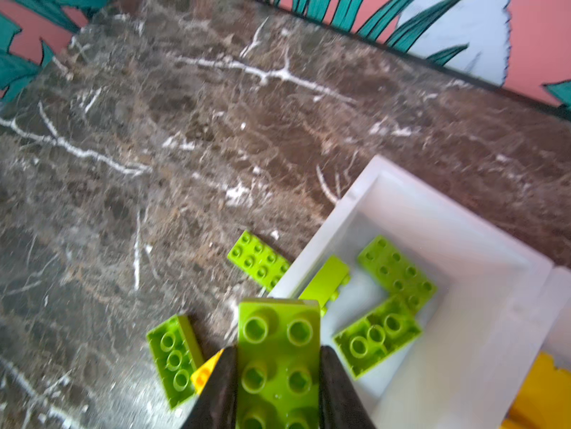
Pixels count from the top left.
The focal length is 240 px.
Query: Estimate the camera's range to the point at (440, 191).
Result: ~24.7 cm
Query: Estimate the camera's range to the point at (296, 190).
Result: ~26.3 cm
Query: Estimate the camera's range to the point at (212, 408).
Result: ~6.1 cm
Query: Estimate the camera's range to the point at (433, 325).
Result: ~19.4 cm
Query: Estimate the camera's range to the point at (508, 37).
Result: ~26.7 cm
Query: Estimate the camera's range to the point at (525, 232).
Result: ~22.7 cm
